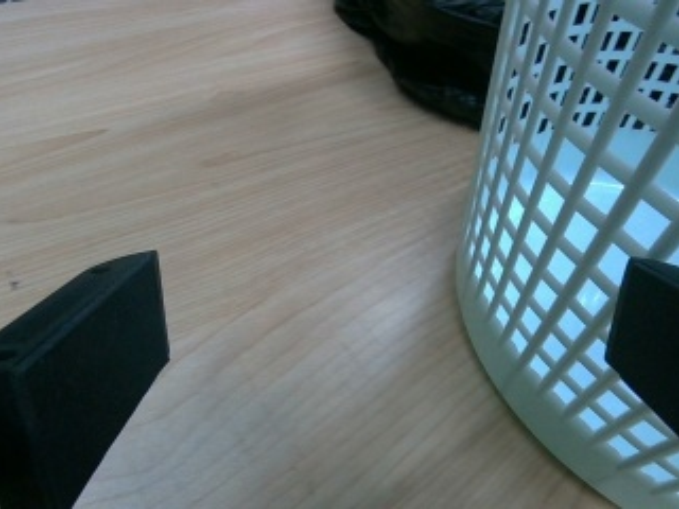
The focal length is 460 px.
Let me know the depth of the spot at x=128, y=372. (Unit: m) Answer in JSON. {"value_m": 0.079}
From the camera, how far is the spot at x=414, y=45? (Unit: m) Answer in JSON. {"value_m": 0.291}
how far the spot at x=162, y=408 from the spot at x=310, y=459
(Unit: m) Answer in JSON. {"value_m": 0.053}
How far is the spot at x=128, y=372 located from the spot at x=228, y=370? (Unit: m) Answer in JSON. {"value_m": 0.090}
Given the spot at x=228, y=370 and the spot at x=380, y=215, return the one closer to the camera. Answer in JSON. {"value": "spot at x=228, y=370"}
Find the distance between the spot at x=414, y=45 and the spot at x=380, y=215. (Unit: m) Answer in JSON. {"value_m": 0.134}
